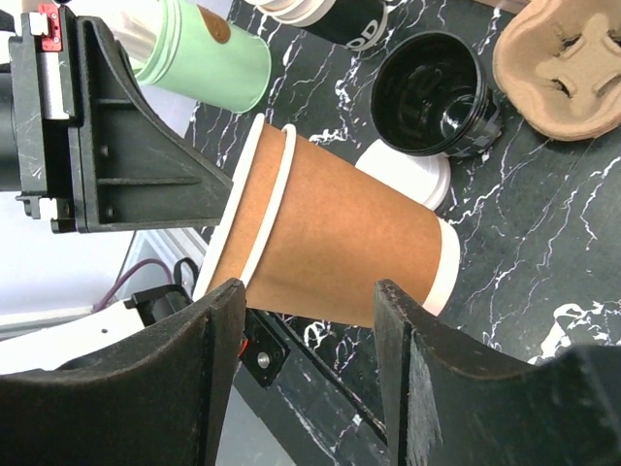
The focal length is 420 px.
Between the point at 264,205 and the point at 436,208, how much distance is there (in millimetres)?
273

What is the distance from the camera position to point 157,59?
45.2 cm

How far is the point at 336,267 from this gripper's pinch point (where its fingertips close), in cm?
2.9

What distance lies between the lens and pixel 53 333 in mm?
413

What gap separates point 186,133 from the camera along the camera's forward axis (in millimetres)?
672

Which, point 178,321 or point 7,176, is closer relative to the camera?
point 178,321

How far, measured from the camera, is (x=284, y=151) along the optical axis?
167mm

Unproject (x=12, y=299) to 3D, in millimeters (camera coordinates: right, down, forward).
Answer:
(-483, 108, 695)

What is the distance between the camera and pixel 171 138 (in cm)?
21.5

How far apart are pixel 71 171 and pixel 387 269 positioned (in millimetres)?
154

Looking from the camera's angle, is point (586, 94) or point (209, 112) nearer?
point (586, 94)

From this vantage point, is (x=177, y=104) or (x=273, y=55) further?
(x=177, y=104)

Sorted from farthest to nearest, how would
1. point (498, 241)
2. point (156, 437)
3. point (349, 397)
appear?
point (349, 397)
point (498, 241)
point (156, 437)

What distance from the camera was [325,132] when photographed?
491 mm

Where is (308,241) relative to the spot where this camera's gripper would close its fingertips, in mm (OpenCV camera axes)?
(1, -16, 18)

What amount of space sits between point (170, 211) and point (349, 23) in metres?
0.286

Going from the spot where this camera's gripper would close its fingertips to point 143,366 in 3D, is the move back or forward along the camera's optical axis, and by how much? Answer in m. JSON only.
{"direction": "back", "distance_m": 0.077}

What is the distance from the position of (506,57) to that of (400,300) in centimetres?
27.6

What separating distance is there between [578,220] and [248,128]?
0.412m

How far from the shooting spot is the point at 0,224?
614 millimetres

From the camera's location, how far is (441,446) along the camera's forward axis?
63mm

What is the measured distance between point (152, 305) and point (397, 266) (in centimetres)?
36.5

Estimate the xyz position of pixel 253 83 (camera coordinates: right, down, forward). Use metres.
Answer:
(-0.072, -0.192, 0.543)

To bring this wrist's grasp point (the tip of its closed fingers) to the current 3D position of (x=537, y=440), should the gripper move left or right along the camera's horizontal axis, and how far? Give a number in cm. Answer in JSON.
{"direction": "right", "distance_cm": 2.4}

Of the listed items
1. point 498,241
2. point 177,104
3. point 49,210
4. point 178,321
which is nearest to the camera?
point 178,321

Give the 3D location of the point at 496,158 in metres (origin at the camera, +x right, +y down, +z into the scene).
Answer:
(0.165, -0.066, 0.367)

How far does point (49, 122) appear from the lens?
0.629 ft
